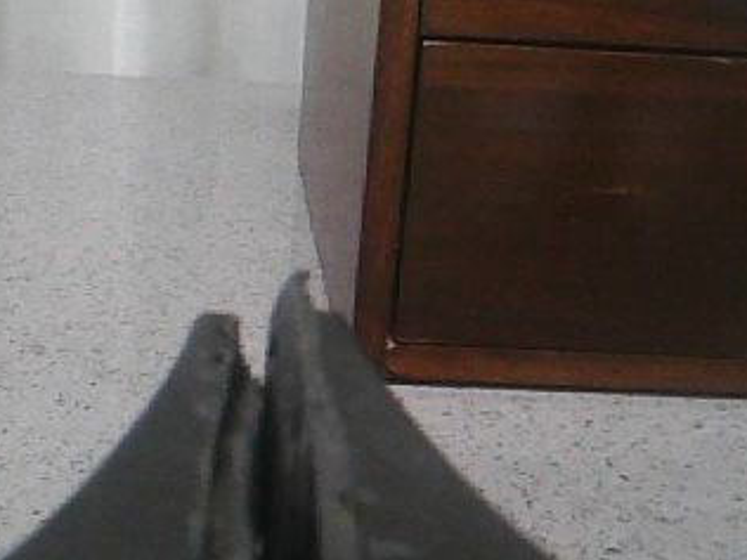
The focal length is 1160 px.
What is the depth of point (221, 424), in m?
0.092
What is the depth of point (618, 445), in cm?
35.2
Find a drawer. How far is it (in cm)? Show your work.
Pixel: (611, 202)
Endpoints: (709, 358), (724, 56)
Span in the image = sqrt((724 - 709)**2 + (358 - 56)**2) = 302 px
True span ~ 10.1 cm
Distance from the camera = focal length * true span / span in the image = 1160 * 10.1 / 302 = 38.8 cm
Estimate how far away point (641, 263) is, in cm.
37.2
